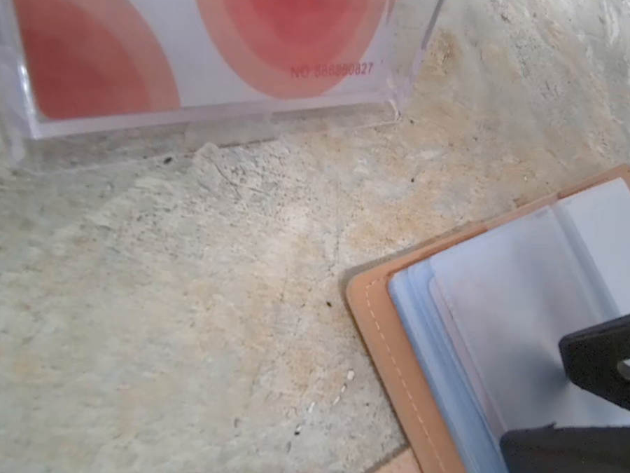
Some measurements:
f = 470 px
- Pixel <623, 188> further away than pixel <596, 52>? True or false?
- False
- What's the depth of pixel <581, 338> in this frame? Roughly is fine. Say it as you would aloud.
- Eleven centimetres
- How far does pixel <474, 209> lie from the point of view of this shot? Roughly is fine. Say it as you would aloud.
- Fifteen centimetres
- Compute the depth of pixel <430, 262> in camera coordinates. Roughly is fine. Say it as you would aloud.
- Thirteen centimetres
